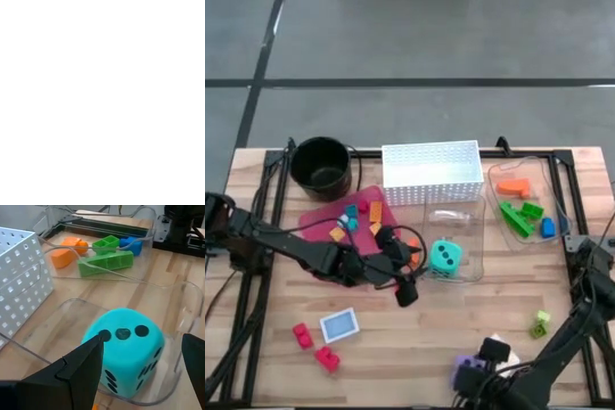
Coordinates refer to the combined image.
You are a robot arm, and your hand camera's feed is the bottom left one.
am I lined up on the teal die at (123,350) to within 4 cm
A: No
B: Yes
A
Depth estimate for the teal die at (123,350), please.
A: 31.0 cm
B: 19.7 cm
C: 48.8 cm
B
